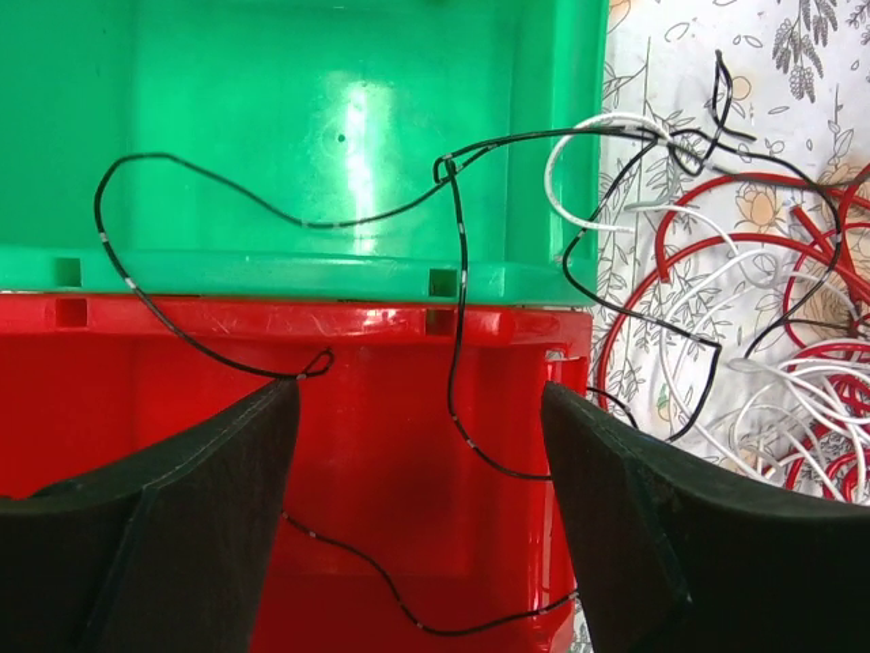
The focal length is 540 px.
Operator: Does reaching the red bin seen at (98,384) mean moving the hand left or right?
Robot: left
Operator: What forward advance puts the fingertips level with the red bin?
Robot: 1.7 centimeters
Operator: How far forward until the jaws are level with the green tray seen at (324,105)?
Robot: 11.1 centimeters
Operator: What's the sideways correction so the jaws line up with the green tray?
Robot: left by 3.7 centimeters
